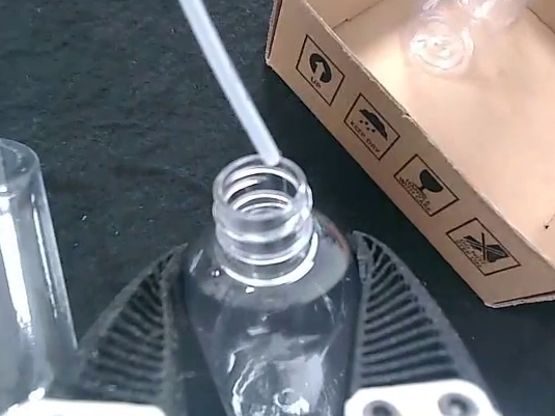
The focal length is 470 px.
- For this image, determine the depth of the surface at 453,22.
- 239 mm
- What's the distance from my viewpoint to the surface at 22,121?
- 197 mm
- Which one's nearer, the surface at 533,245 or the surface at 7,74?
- the surface at 533,245
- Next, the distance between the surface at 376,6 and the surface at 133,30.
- 121 mm
